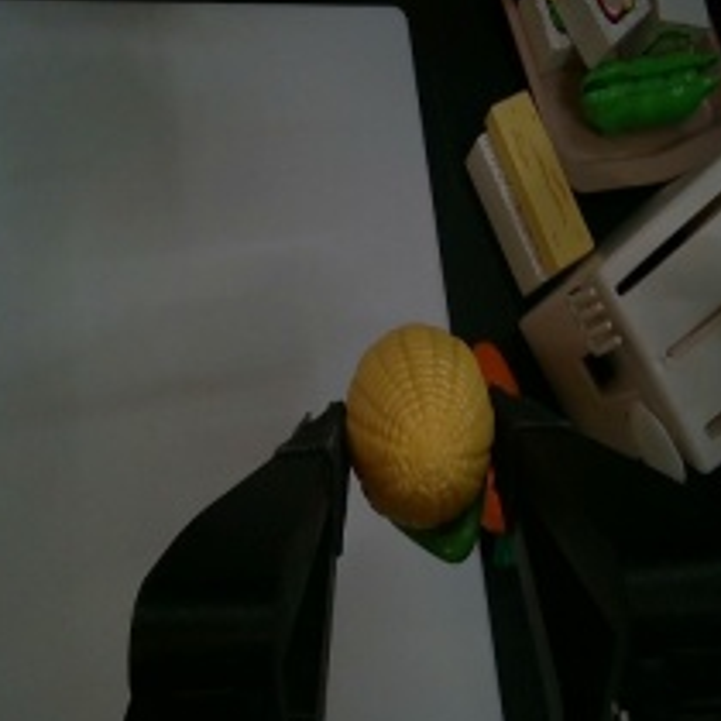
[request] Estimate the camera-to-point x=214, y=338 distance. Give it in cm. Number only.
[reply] 24.6
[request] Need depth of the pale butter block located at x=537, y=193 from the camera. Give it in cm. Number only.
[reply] 26.7
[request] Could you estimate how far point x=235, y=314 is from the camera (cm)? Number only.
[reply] 25.0
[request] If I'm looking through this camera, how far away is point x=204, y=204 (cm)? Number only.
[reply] 25.8
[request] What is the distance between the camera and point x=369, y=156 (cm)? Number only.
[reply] 27.9
